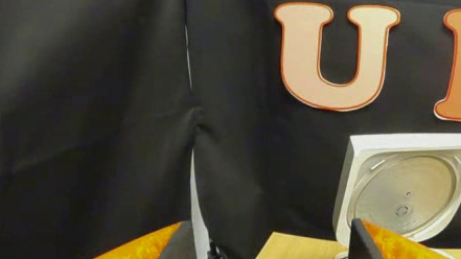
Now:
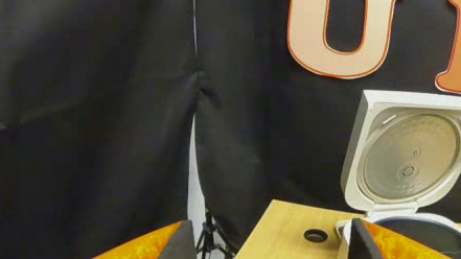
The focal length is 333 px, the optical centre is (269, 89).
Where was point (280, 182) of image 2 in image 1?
[281, 211]
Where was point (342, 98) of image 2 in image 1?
[339, 131]
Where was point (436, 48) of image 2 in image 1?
[434, 75]
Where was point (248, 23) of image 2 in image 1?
[241, 55]
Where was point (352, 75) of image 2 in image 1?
[349, 107]
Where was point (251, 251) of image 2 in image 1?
out of view
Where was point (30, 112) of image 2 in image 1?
[23, 159]
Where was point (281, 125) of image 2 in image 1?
[280, 157]
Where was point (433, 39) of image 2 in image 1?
[430, 65]
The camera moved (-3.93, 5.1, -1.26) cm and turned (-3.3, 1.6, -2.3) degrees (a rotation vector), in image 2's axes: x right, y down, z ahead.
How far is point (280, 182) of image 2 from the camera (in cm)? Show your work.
Same point in image 1: (281, 211)
Lens distortion: too large to triangulate
Depth by eye ≈ 103.6 cm
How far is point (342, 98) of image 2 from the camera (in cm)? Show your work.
Same point in image 1: (339, 131)
Lens distortion: too large to triangulate
Depth by eye ≈ 86.8 cm
